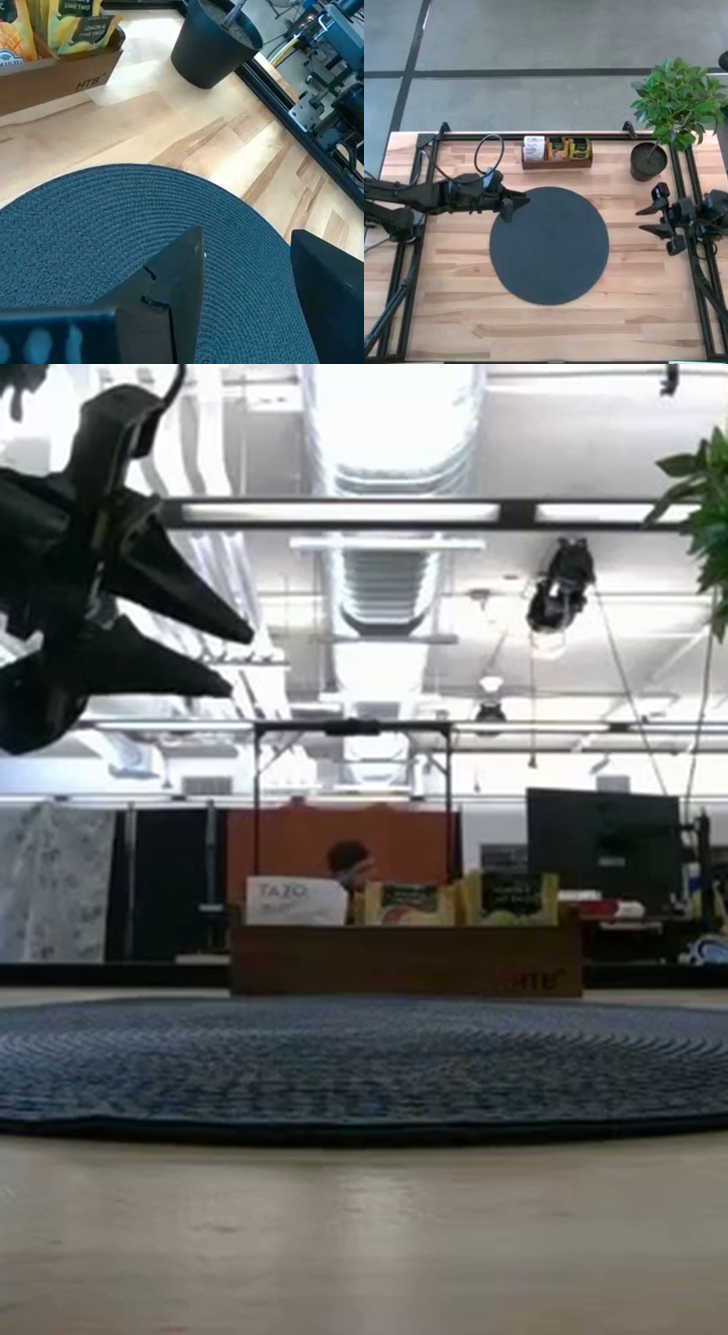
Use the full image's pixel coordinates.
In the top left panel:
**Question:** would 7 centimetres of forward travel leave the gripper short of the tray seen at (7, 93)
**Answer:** yes

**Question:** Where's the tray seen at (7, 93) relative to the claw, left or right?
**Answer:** left

